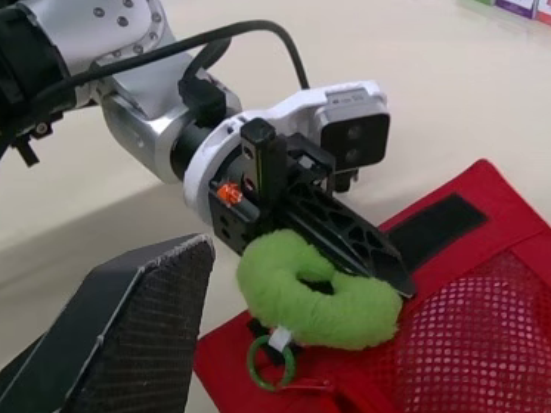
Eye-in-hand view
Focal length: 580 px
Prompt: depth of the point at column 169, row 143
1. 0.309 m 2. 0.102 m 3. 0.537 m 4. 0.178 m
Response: 1

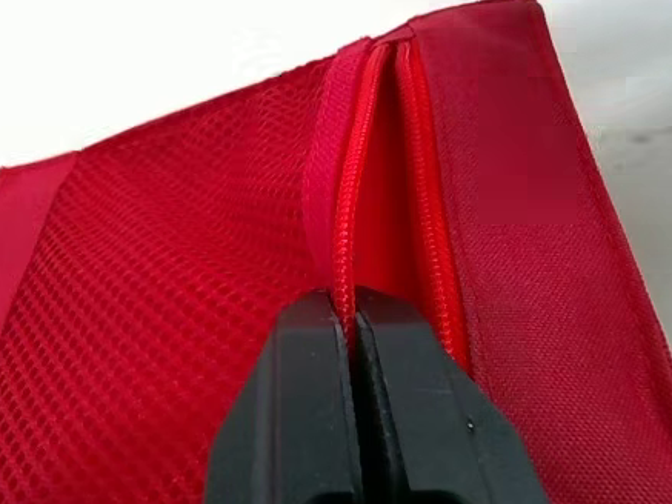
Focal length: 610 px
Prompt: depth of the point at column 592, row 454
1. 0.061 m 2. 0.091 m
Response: 2

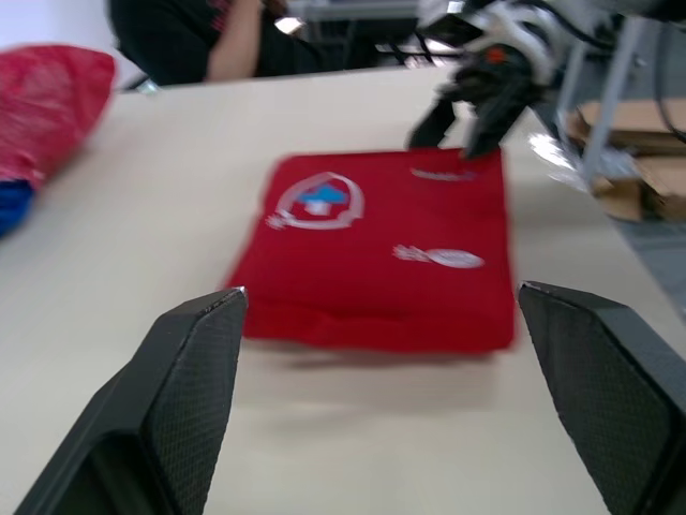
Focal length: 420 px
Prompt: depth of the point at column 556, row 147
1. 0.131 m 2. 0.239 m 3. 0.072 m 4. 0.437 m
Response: 4

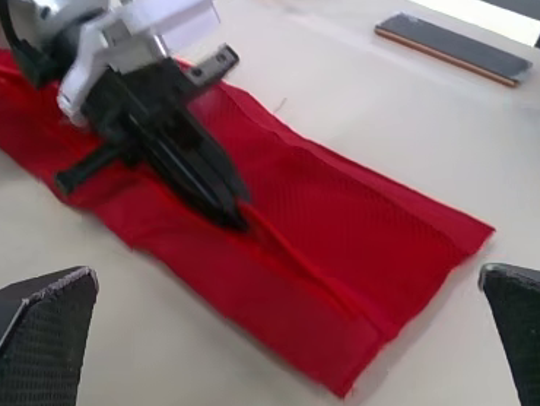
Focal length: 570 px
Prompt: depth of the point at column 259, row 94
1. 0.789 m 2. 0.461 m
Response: 2

